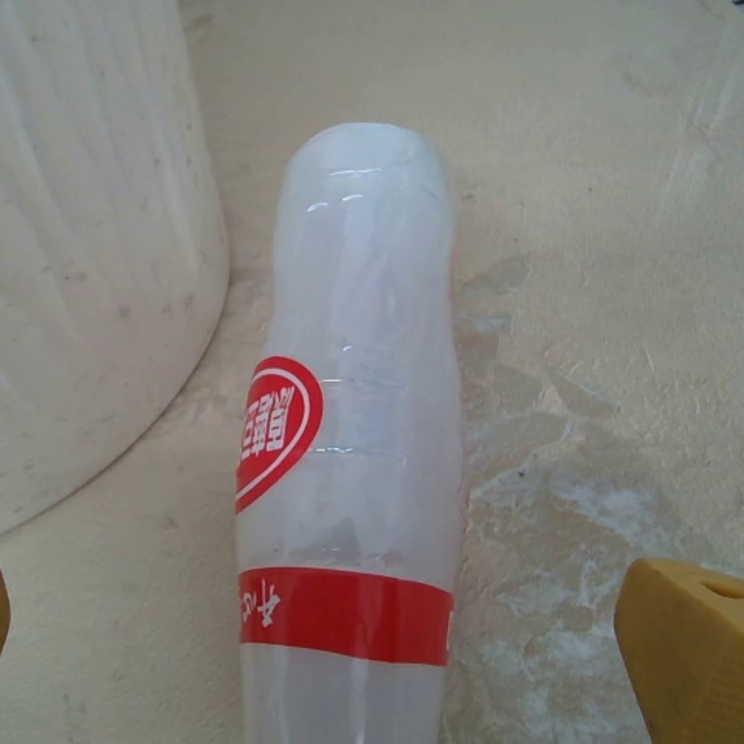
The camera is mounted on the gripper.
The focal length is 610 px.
With the gripper opened to 30 millimeters, will the red label fit between the fingers? Yes or no? Answer: yes
What is the length of the red label at its widest or tallest, whichever is longer (mm)? Answer: ~42 millimeters
